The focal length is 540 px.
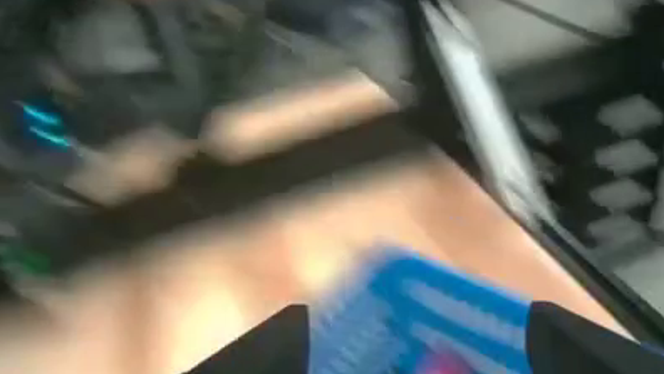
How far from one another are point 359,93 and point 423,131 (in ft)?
0.332

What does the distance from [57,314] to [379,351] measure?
0.736ft

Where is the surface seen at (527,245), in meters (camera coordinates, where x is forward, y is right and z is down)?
(0.317, 0.118, 0.035)

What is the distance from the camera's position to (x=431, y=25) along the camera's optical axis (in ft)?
1.258

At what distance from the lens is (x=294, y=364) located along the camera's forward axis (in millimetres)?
89

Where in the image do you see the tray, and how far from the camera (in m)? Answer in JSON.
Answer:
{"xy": [448, 342], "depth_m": 0.257}

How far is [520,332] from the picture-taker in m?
0.219

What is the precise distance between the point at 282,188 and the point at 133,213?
0.110 m

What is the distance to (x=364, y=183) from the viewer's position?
41.0cm

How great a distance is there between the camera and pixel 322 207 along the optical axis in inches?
15.62

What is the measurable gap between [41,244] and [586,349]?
1.296 feet

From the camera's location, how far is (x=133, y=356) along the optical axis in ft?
1.031

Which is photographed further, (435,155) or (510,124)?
(435,155)

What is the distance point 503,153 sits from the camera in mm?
357

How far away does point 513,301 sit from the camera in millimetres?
212

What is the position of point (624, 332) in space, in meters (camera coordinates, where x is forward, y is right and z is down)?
(0.250, 0.144, 0.071)

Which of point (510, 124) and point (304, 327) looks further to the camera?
point (510, 124)

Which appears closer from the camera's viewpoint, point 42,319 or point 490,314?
point 490,314
